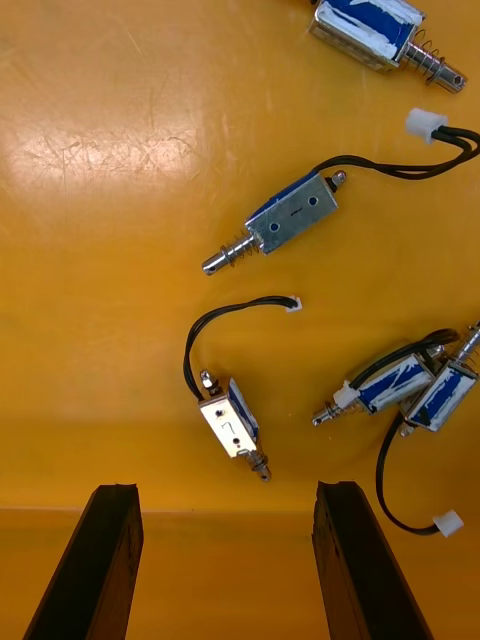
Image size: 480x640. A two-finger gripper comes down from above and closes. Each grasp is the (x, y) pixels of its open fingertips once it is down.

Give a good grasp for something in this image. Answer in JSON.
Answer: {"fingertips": [[164, 413], [293, 414]]}

